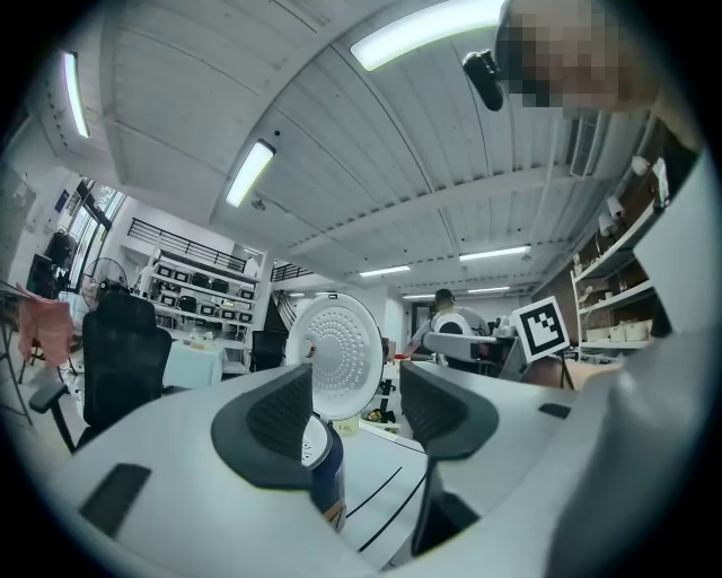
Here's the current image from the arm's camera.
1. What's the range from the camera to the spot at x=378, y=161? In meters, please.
~1.617 meters.
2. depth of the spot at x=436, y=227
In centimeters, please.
~260.1 centimeters.
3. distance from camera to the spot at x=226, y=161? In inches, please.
~55.6 inches.
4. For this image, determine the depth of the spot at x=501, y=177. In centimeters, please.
~140.2 centimeters.
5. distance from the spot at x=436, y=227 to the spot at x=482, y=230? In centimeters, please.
~82.9 centimeters.
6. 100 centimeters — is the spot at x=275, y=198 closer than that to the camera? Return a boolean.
False
